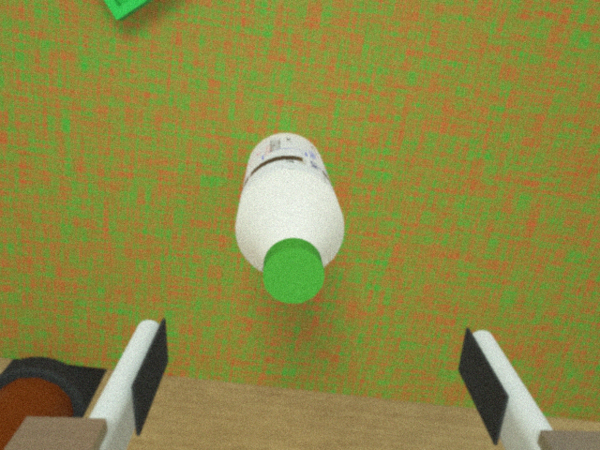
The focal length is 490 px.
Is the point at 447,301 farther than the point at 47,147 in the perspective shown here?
Yes

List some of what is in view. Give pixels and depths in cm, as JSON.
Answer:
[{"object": "bottle", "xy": [289, 217], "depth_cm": 26.2}]

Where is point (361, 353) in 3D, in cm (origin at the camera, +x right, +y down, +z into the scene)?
(6.2, 13.0, 49.8)

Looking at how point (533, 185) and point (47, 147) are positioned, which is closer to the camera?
point (47, 147)

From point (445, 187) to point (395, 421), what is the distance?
4.121 ft

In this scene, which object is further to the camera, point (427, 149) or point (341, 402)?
point (341, 402)

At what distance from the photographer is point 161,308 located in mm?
468

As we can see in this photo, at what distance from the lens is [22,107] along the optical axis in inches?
15.62

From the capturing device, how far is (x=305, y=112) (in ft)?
1.34

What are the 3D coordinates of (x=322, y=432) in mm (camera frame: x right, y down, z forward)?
(68, 638, 1511)

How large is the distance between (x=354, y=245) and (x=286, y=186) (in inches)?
7.45

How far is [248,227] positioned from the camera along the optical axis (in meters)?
0.28

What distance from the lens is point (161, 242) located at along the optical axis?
0.44 meters

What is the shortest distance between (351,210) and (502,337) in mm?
212

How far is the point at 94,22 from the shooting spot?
377 millimetres

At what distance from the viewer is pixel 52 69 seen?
388 mm

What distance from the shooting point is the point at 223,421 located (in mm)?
1478

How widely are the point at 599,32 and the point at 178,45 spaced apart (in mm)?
337
